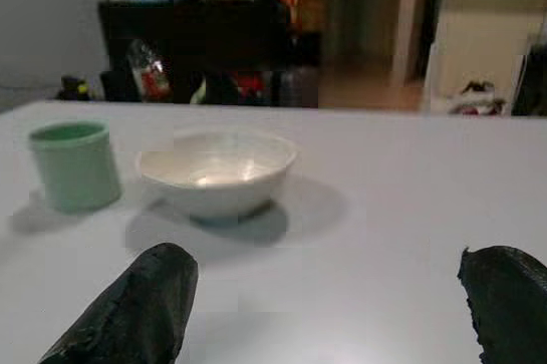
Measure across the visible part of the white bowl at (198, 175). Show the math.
Physical span ≈ 12.2 cm
Endpoints: (147, 178), (287, 171)
Apparent span = √((287 - 147)² + (178 - 171)²) = 140 px
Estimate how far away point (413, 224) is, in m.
0.403
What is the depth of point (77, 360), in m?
0.060
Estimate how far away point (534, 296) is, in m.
0.076
